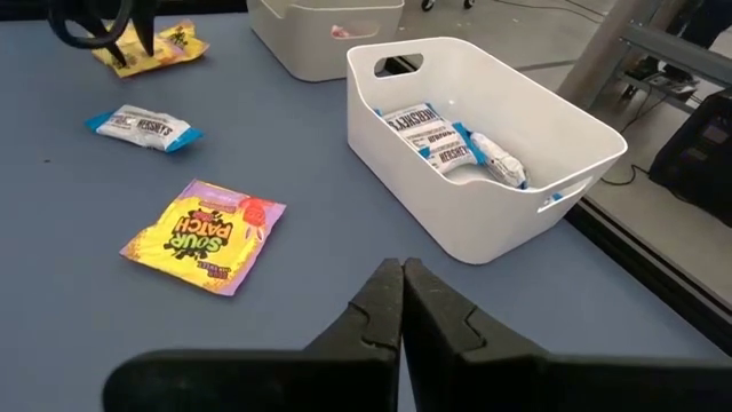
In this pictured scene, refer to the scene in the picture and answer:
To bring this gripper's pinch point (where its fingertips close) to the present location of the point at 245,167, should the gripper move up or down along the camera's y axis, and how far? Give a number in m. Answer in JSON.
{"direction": "up", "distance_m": 0.052}

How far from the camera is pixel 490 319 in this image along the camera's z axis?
0.224 feet

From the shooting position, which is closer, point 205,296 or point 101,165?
point 205,296

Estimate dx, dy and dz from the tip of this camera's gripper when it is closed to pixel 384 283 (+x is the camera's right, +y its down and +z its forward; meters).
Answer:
(-0.007, -0.002, -0.025)

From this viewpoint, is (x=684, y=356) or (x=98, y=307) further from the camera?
(x=684, y=356)

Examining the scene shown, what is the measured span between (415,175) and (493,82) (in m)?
0.144

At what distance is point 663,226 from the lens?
1.682 meters

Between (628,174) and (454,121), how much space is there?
79.65 inches

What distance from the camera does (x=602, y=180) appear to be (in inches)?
73.62

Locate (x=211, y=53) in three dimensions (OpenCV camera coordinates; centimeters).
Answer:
(-18.6, -18.3, 43.5)

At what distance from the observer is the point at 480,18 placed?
345.5cm

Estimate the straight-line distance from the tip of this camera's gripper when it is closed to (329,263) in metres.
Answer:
0.145

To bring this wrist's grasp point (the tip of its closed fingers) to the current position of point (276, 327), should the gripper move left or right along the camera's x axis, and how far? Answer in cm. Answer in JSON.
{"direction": "left", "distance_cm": 6.3}

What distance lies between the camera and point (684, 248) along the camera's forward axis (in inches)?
62.79

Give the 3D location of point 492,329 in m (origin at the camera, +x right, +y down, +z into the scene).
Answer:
(0.022, 0.021, 0.065)

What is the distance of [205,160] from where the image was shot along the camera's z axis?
0.989 ft

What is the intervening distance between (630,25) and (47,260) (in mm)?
2721

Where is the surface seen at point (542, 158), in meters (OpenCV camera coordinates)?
(0.150, -0.043, 0.320)

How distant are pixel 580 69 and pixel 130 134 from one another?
2.659 metres

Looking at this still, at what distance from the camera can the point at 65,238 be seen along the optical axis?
0.232 metres

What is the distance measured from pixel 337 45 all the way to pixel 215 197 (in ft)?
0.746

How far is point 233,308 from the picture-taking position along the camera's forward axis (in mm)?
216

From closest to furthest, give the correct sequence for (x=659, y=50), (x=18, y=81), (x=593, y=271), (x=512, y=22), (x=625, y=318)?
1. (x=625, y=318)
2. (x=593, y=271)
3. (x=18, y=81)
4. (x=659, y=50)
5. (x=512, y=22)

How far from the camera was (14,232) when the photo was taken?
0.229 metres

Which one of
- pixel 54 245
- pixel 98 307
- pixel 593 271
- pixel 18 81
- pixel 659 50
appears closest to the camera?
pixel 98 307

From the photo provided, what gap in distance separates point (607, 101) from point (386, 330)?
3.038m

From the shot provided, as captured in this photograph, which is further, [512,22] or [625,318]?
[512,22]
